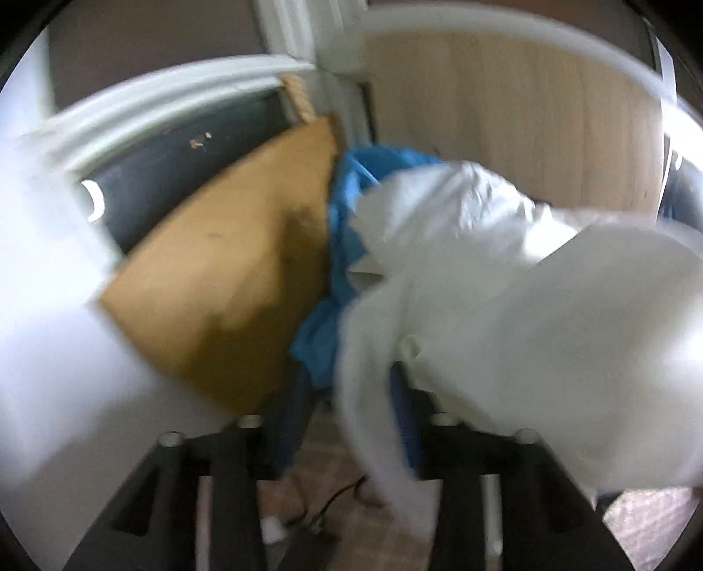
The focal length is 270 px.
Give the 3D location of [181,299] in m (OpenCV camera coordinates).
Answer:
(-0.135, 0.002, 0.189)

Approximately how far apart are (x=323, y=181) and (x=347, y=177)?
3.9cm

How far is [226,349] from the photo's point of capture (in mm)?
232

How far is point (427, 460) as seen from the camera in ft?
0.212

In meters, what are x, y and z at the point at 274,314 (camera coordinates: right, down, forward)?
(-0.081, 0.019, 0.292)

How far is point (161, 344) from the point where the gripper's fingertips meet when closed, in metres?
0.152

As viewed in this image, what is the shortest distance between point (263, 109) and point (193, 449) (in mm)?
418

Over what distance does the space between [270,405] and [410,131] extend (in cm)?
44.1

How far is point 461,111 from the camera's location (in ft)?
1.063

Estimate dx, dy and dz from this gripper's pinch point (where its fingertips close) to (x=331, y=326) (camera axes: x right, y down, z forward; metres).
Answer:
(-0.020, 0.002, 0.200)

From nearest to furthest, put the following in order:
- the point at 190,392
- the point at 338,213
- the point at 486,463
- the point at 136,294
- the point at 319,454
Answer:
the point at 486,463 → the point at 136,294 → the point at 190,392 → the point at 319,454 → the point at 338,213

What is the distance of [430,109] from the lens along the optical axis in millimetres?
339

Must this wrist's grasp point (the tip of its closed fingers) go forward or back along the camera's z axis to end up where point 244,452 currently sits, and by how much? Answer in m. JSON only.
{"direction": "back", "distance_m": 0.066}

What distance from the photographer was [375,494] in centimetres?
25.5

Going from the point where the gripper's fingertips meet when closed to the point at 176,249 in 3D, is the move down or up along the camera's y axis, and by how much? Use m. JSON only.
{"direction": "up", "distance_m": 0.072}

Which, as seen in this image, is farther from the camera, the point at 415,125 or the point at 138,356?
the point at 415,125

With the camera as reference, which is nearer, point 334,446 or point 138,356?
point 138,356

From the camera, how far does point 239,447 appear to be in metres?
0.066

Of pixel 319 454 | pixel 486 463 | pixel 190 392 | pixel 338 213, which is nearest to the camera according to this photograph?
pixel 486 463

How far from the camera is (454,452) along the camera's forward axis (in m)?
0.063

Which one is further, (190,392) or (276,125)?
(276,125)

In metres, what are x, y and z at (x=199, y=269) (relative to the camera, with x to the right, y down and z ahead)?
(-0.126, -0.024, 0.205)

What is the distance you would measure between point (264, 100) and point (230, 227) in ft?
0.796

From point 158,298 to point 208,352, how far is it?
2.69 inches

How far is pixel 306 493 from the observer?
26.2 centimetres

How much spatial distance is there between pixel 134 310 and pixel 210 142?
0.218m

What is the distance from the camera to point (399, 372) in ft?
0.348
